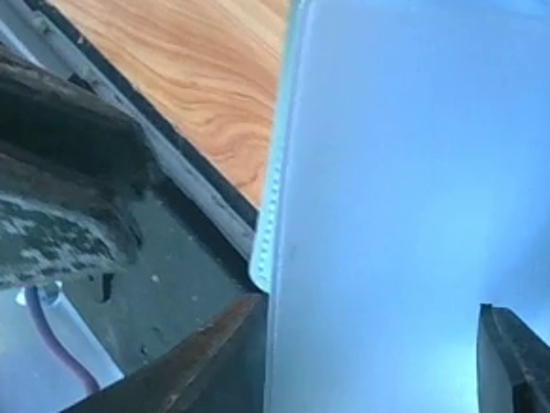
<question>How much more distant from the viewpoint is point x=264, y=74 than point x=422, y=142?
(A) 22.0 centimeters (B) 5.0 centimeters (C) 10.5 centimeters (D) 2.4 centimeters</question>
<answer>C</answer>
<question>Distance between point x=38, y=197 and point x=422, y=142 please
(A) 19.0 centimeters (B) 5.2 centimeters (C) 10.0 centimeters</question>
<answer>B</answer>
<question>From the camera's point of view, which is nearer: point x=221, y=270 or point x=46, y=229?
(A) point x=221, y=270 (B) point x=46, y=229</question>
<answer>B</answer>
<question>Which has the larger depth value, point x=547, y=174 or point x=204, y=181?
(A) point x=547, y=174 (B) point x=204, y=181</question>
<answer>B</answer>
<question>Need depth of point x=38, y=197 from the camera.
(A) 10.5 centimeters (B) 7.0 centimeters</question>
<answer>A</answer>
<question>how far away is point x=264, y=74 from point x=204, y=181
(A) 7.2 centimeters (B) 4.2 centimeters (C) 2.4 centimeters</question>
<answer>A</answer>
